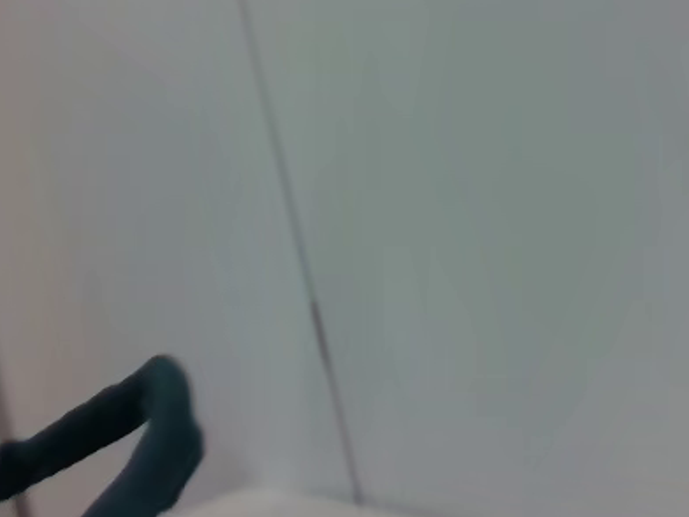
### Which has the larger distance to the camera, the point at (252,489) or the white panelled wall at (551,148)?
the point at (252,489)

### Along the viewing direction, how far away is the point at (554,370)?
about 57 centimeters

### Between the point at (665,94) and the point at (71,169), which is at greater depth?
the point at (71,169)

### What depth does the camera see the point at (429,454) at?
about 68 centimeters

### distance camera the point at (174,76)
about 82 centimeters

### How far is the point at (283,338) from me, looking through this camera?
about 79 centimeters

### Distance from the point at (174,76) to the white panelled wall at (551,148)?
about 38 centimeters

